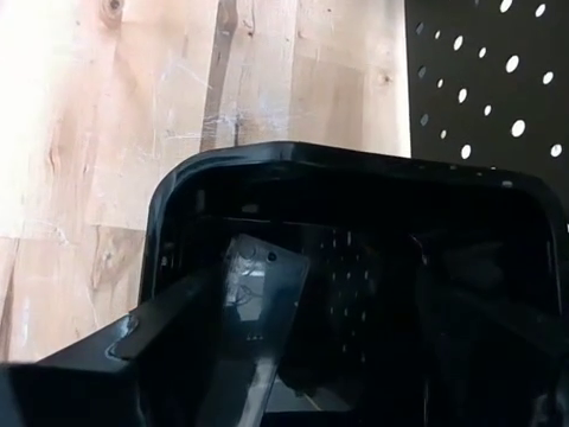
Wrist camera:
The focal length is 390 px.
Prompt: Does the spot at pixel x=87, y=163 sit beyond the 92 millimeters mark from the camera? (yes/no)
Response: yes

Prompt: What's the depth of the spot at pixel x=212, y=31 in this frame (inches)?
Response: 7.9 inches.

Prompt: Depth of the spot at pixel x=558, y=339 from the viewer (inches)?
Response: About 2.6 inches from the camera.

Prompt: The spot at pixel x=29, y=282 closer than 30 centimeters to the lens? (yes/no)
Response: yes

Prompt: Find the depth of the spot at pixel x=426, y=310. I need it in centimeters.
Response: It's 9.7 centimeters away.

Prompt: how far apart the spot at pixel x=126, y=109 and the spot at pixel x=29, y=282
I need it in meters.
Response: Straight line: 0.087 meters.

